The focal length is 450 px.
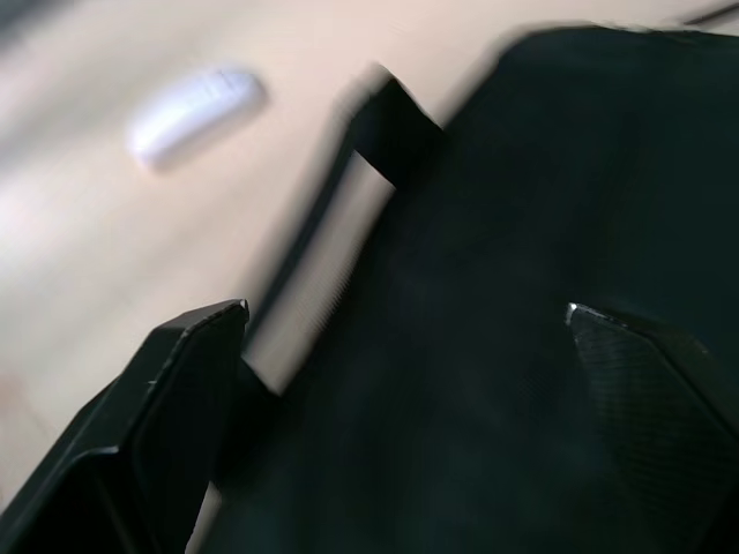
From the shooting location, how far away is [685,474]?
0.065m

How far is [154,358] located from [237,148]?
0.279 metres

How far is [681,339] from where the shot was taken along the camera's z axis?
0.074 metres

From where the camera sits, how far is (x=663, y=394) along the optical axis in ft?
0.226

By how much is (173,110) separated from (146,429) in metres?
0.364

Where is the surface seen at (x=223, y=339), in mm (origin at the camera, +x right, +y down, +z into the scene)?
(-27, 12, 85)

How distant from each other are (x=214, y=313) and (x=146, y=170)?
0.307m

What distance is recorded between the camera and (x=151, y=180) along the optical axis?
0.333 metres

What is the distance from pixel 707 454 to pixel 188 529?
0.076 metres

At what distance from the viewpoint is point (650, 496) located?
0.240ft

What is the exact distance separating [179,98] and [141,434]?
1.229 ft

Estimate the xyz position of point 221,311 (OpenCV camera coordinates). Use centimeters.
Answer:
(-2.8, 0.6, 8.6)

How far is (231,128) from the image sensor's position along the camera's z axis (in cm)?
33.3

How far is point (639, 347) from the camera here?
0.246 feet

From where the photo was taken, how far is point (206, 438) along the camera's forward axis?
0.075m

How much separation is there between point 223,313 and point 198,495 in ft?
0.103

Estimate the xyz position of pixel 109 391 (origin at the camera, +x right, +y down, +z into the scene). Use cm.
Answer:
(-3.7, 1.6, 6.3)

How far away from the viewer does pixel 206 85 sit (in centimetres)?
36.6
